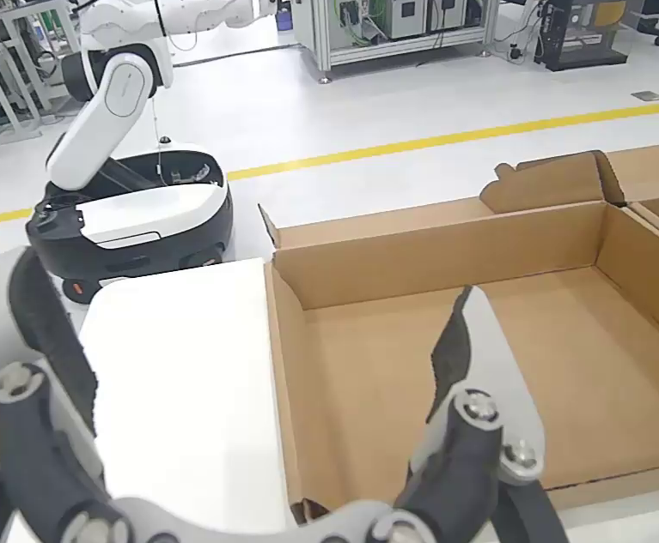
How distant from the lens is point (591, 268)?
0.437 m

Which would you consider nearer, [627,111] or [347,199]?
[347,199]

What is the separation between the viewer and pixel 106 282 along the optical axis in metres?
1.291

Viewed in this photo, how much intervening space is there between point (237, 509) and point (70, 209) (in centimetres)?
132.1

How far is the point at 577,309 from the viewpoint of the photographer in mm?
400

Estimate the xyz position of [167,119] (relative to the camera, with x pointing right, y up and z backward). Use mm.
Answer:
(-1150, 1099, -2781)

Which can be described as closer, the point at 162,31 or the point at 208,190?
the point at 162,31

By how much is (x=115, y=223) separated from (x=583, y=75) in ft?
9.335

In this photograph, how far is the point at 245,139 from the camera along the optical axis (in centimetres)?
241.8

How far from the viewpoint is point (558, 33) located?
8.820 feet

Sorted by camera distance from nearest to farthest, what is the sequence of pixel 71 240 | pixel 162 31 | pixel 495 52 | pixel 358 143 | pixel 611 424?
1. pixel 611 424
2. pixel 162 31
3. pixel 71 240
4. pixel 358 143
5. pixel 495 52

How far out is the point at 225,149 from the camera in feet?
7.681

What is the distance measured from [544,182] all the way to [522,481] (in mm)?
472

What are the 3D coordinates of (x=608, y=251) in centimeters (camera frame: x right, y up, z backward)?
(25.5, 1.8, -42.1)

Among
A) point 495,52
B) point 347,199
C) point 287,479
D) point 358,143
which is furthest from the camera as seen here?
point 495,52

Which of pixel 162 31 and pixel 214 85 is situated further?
pixel 214 85

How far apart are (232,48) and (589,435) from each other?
14.724 ft

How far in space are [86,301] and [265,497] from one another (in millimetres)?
1354

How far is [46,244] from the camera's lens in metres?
1.194

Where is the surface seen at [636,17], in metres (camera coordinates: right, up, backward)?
(1.935, 1.600, -2.785)

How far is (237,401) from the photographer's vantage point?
352 mm

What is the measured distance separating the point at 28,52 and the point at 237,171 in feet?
8.367

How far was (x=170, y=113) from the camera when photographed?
284.5 centimetres
